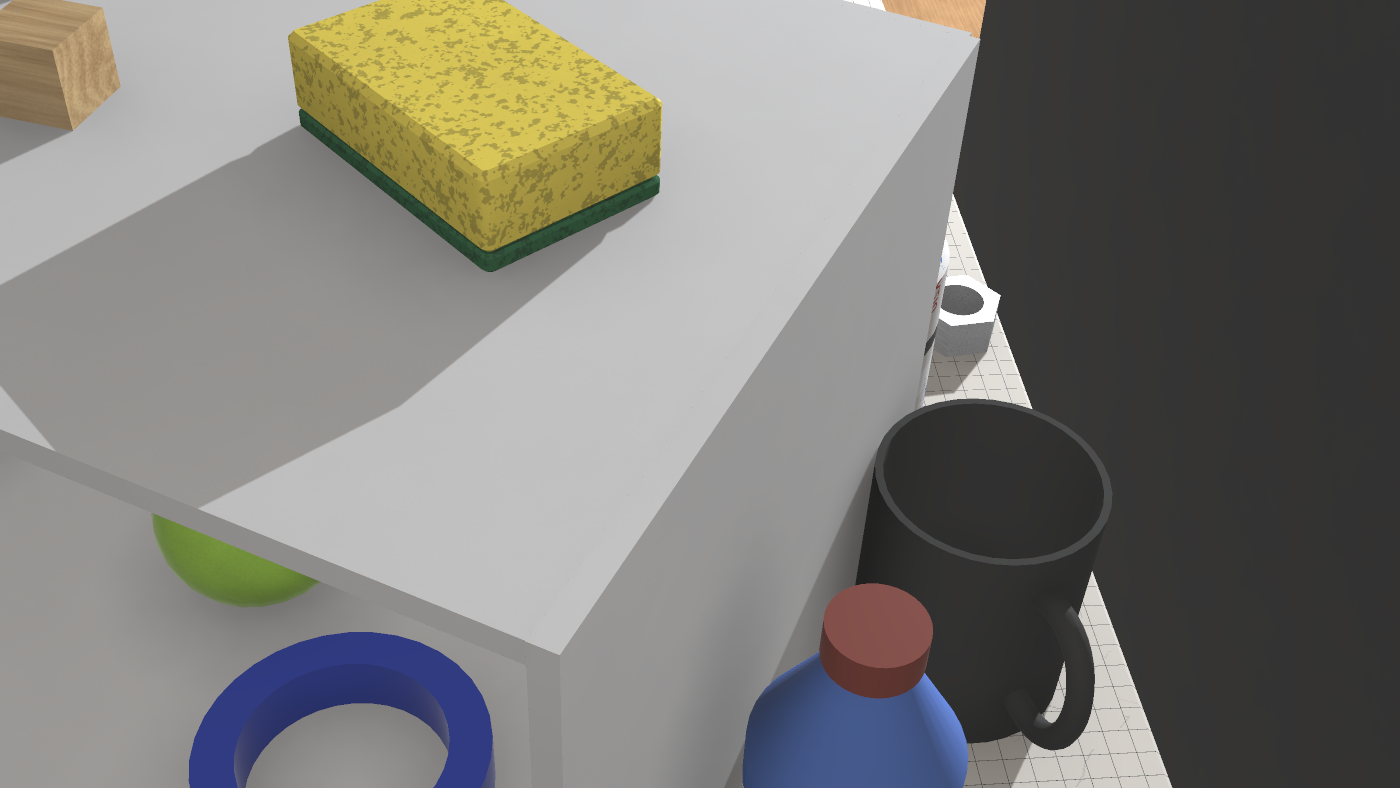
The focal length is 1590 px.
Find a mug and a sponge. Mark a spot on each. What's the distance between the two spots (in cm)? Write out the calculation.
Mug: at (983, 603), depth ~ 56.9 cm
Sponge: at (478, 121), depth ~ 42.7 cm
Gap across the image ~ 21.9 cm
Depth gap = 56.9 - 42.7 = 14.2 cm
Total distance = sqrt(gap across the image**2 + depth gap**2) = sqrt(21.9**2 + 14.2**2) = 26.1 cm
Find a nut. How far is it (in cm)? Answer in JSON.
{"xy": [965, 317], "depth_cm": 79.1}
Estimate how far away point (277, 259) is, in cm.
43.0
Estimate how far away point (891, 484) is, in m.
0.626
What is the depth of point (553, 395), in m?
0.394
